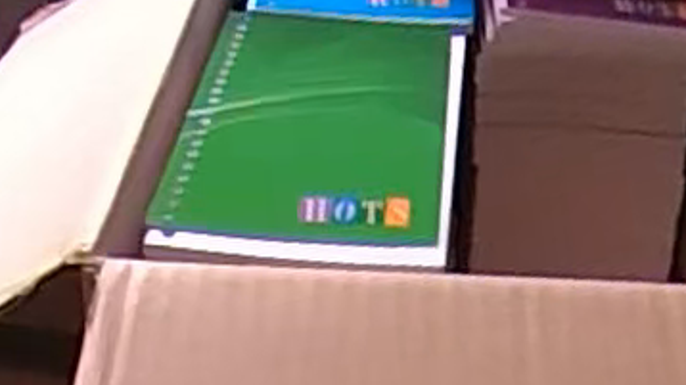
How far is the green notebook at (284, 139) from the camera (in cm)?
39.7
